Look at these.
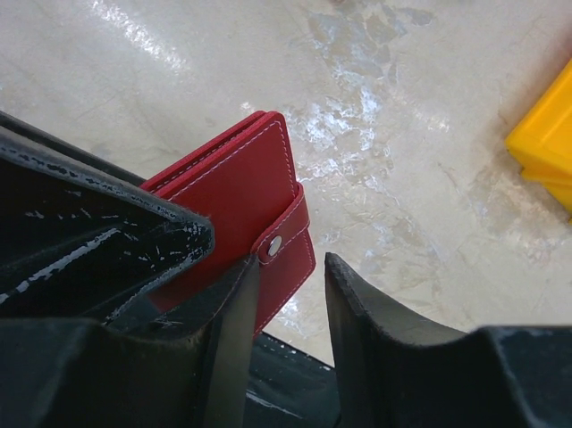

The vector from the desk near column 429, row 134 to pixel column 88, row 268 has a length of thirty-three centimetres.
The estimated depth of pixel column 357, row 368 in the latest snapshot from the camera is seven centimetres.
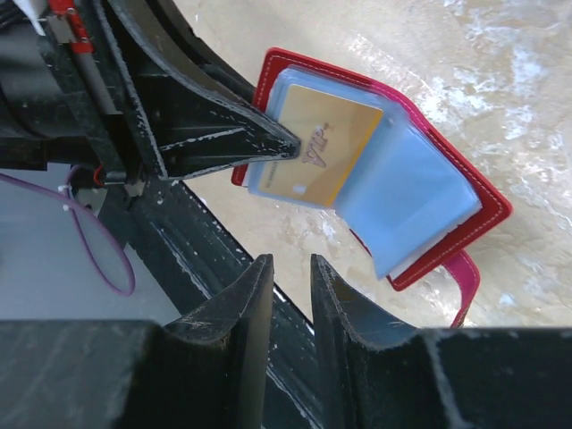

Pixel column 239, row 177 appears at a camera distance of twenty-four centimetres.
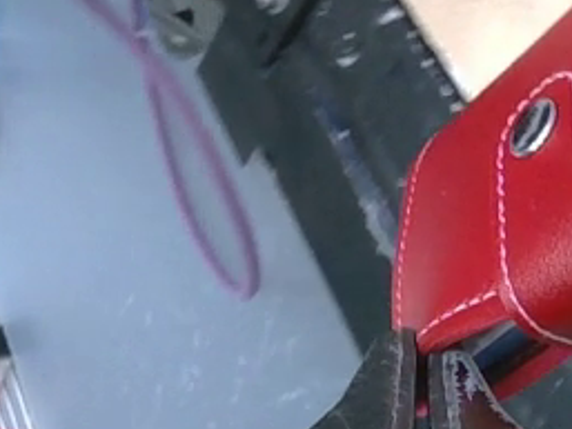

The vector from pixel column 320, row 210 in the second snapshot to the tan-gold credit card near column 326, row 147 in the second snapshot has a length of nine centimetres.
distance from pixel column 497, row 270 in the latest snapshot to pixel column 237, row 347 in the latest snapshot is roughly thirty-five centimetres
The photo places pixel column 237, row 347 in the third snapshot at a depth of forty-six centimetres.
